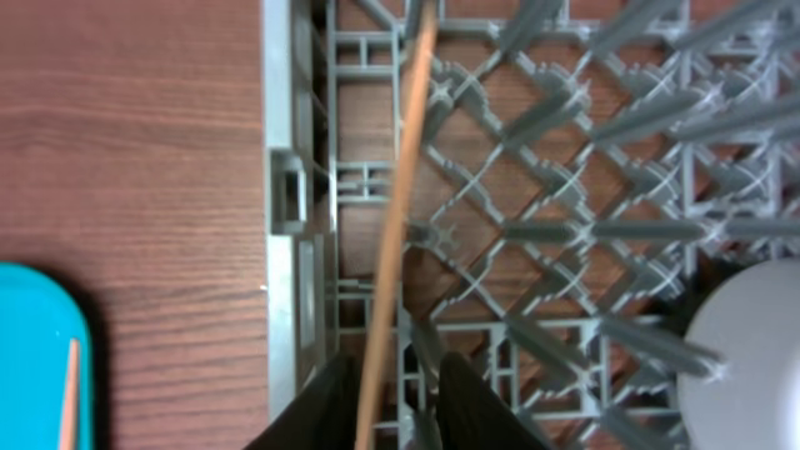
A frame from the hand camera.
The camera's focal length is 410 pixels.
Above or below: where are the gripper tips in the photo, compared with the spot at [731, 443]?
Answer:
The gripper tips appear above the spot at [731, 443] in the photo.
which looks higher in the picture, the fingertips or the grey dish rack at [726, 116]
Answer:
In the picture, the grey dish rack at [726, 116] appears higher than the fingertips.
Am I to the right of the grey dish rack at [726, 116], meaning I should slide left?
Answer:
nope
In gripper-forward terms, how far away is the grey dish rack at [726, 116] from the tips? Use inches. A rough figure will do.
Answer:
Roughly 5 in ahead of the tips.
